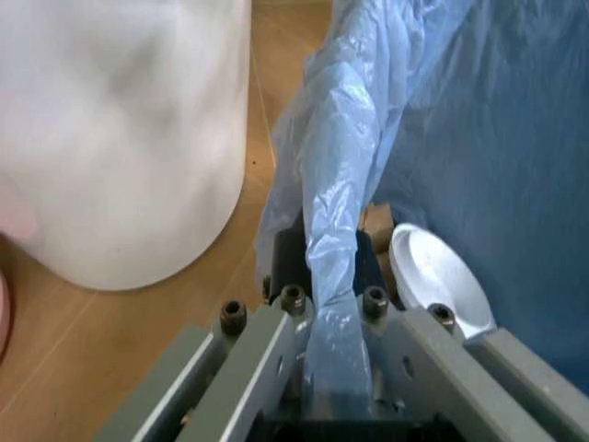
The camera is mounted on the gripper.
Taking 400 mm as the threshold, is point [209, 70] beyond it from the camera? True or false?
false
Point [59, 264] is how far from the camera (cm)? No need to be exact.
37 cm, roughly.
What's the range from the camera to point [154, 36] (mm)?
It's about 205 mm away.
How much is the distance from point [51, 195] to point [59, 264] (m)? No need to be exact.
They're about 0.14 m apart.
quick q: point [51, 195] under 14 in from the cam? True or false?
true
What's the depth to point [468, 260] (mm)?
237 mm, roughly.
